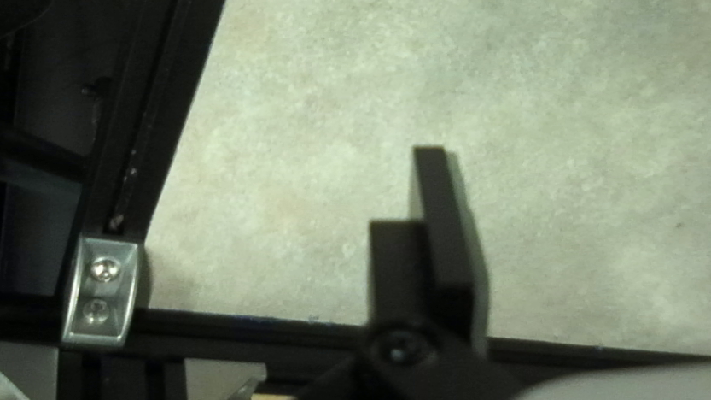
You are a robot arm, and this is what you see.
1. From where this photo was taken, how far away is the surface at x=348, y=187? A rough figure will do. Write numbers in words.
eleven inches
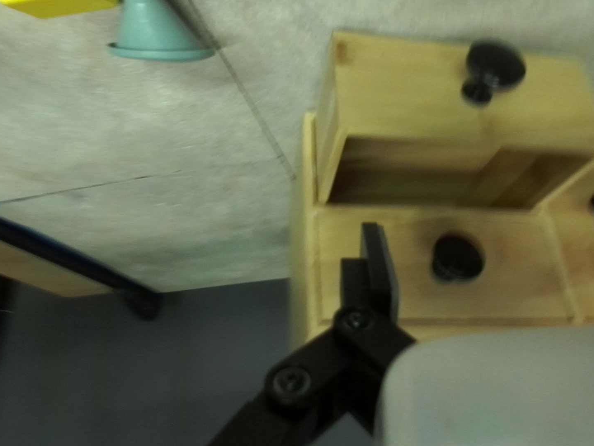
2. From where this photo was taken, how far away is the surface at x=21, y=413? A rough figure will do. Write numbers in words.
thirty inches
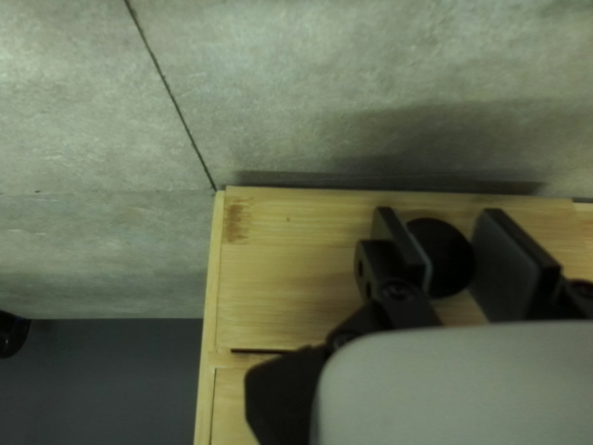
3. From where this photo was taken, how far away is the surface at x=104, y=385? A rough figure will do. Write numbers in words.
twenty inches
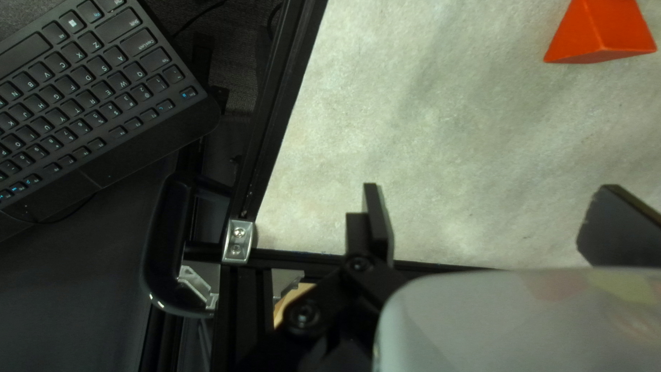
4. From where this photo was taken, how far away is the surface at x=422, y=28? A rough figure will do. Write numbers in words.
eight inches
